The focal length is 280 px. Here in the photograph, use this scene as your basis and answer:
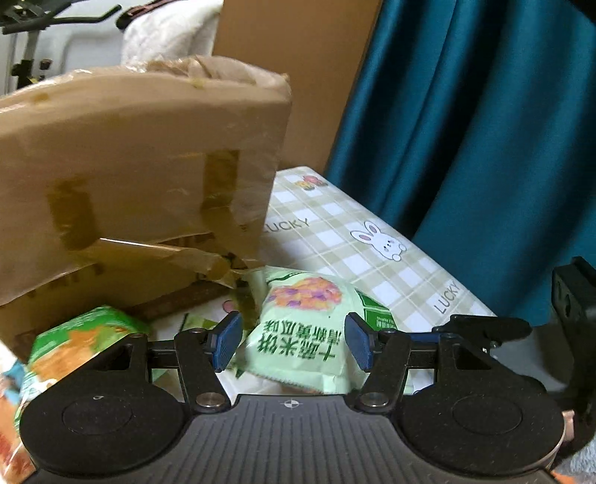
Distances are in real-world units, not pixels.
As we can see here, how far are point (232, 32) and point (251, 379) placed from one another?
1.936 ft

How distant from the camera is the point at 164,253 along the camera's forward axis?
150mm

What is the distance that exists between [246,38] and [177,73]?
0.26 metres

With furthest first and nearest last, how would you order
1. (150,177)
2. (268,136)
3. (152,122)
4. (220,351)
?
(268,136) → (150,177) → (152,122) → (220,351)

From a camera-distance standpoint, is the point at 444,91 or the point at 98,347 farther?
the point at 444,91

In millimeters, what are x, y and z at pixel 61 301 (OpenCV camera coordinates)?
(-178, 39, 156)

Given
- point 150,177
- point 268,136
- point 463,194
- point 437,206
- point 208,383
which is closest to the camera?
point 208,383

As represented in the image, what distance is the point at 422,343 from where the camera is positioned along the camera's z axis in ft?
0.30

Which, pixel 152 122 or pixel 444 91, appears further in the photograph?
pixel 444 91

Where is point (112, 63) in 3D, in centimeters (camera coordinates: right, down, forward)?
(-76.8, -79.0, 78.7)

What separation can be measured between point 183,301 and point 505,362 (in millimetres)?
299

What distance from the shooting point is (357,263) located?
0.41 m

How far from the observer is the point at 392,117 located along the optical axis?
54.7 centimetres

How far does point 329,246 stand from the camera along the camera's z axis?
16.82 inches

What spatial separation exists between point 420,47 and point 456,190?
1.048 ft

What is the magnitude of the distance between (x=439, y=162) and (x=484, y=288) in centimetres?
26.3

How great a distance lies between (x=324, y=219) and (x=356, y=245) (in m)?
0.07

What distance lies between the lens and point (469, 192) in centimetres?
40.6

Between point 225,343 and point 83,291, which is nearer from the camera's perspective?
point 225,343

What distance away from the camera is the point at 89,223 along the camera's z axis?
0.14 metres

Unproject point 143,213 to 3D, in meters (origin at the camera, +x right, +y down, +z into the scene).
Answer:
(-0.103, -0.025, 0.170)

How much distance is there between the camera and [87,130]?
109 mm

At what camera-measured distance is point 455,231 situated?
445mm
